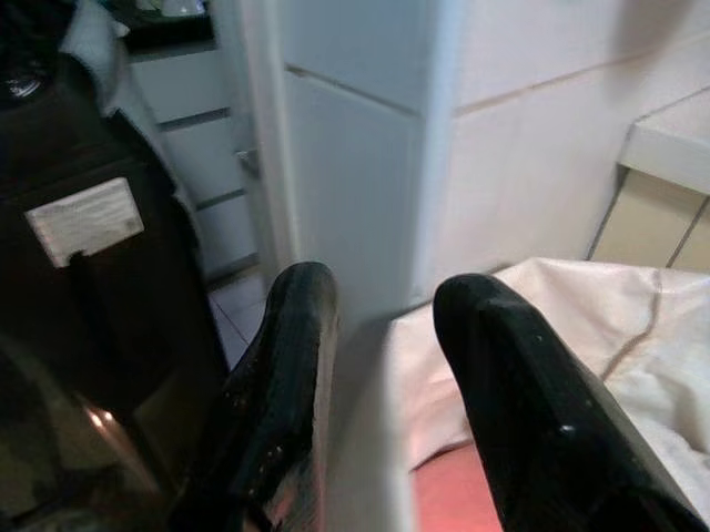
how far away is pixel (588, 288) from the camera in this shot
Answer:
25.3cm
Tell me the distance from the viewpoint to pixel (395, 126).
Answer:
20.5cm
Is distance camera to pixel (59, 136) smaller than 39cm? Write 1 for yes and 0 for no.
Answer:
1
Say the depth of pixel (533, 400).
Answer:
6.1cm
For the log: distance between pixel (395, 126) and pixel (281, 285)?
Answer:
13.7cm
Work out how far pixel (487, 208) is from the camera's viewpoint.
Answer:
22.5cm
